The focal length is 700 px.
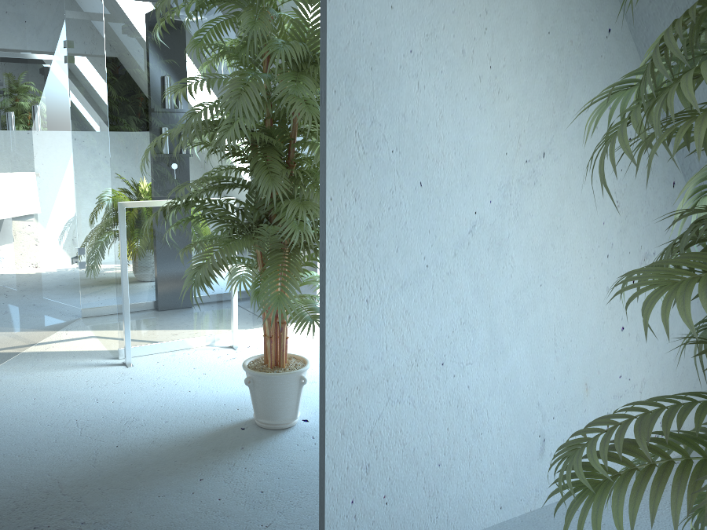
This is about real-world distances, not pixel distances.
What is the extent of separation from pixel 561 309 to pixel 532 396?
11.3 inches

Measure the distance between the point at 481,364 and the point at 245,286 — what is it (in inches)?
31.6

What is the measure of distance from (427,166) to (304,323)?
53cm

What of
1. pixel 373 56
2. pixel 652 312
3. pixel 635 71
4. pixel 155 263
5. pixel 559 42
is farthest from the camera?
pixel 652 312

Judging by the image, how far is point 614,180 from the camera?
2254mm

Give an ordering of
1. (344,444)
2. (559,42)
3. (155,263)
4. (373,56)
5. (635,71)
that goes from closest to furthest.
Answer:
(635,71)
(155,263)
(373,56)
(344,444)
(559,42)

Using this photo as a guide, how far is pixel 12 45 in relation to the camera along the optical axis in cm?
130

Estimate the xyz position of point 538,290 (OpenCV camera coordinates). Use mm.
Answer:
(568, 79, 2146)

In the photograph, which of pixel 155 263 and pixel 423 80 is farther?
pixel 423 80

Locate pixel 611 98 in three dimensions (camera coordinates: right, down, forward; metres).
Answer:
(0.49, -0.32, 1.33)

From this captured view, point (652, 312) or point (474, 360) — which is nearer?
point (474, 360)

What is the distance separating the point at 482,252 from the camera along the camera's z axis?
200 centimetres

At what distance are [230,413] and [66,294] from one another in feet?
1.58

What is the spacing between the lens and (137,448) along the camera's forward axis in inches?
61.6

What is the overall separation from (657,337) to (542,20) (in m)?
1.23

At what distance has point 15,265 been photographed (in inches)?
53.9

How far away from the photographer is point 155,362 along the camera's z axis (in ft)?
5.10

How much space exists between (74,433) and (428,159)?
3.54 feet

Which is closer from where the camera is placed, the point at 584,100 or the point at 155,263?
the point at 155,263

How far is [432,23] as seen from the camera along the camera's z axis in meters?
1.78

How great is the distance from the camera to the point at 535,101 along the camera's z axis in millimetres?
2014

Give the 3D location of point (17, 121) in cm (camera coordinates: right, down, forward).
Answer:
(-65, -28, 133)

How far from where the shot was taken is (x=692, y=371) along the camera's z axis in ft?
8.73
